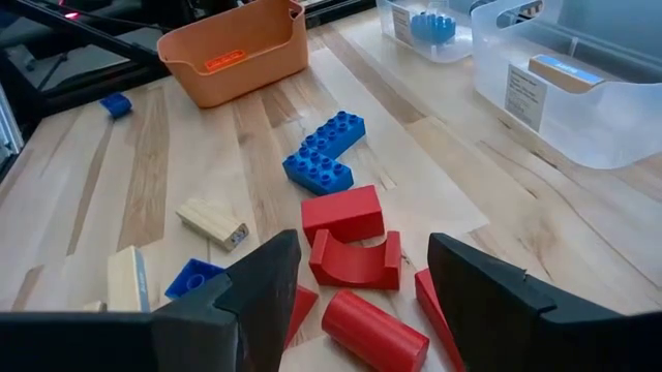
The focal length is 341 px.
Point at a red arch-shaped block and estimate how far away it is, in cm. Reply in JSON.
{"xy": [357, 260], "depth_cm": 24.6}
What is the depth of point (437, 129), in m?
0.349
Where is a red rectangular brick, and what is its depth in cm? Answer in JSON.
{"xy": [343, 213], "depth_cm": 25.3}
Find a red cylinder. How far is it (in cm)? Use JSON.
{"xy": [375, 331], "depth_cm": 19.0}
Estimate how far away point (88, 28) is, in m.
0.540
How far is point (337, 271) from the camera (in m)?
0.238
